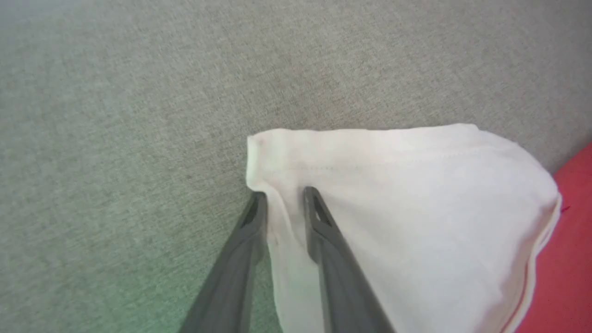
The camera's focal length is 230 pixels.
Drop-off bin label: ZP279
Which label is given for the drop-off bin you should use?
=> The drop-off bin's label is ZP279.
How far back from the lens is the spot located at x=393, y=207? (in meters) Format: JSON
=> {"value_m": 0.113}
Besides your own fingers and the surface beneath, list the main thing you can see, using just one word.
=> Cloth
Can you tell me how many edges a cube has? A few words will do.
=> It has twelve edges
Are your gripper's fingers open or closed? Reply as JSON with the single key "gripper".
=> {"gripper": "open"}
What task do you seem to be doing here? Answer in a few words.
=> Picking up or folding white cloth
